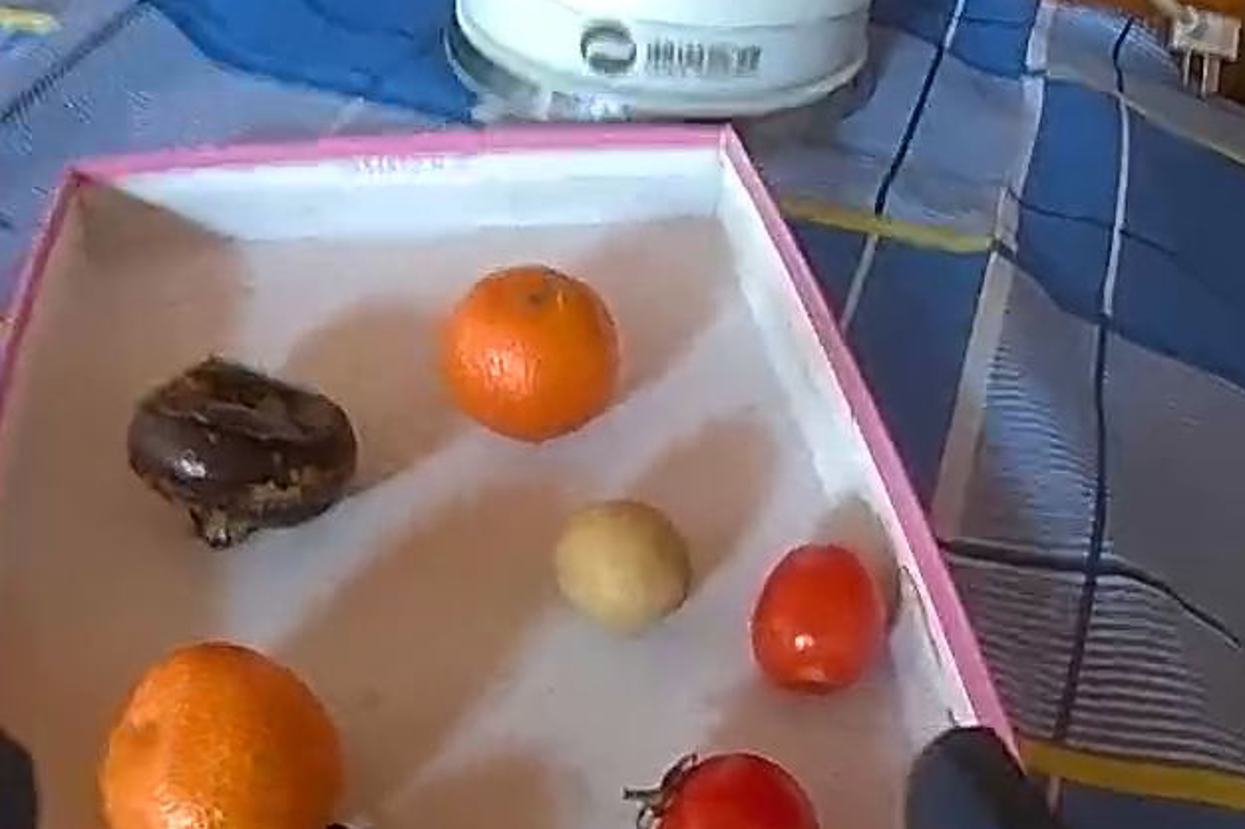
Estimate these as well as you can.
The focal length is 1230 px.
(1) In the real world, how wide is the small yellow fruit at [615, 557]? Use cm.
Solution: 2.6 cm
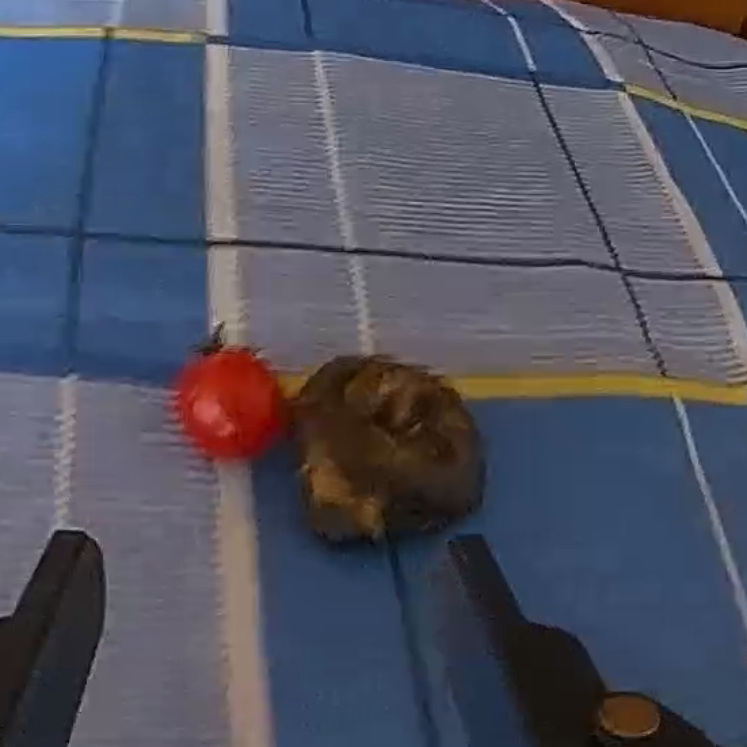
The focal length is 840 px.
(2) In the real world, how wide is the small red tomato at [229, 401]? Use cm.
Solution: 2.6 cm
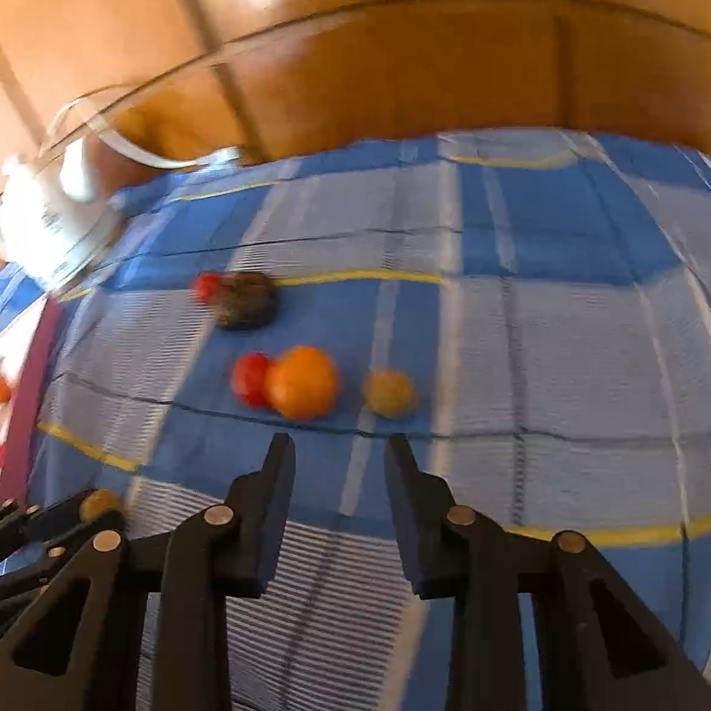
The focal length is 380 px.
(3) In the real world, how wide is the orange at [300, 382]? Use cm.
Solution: 3.8 cm
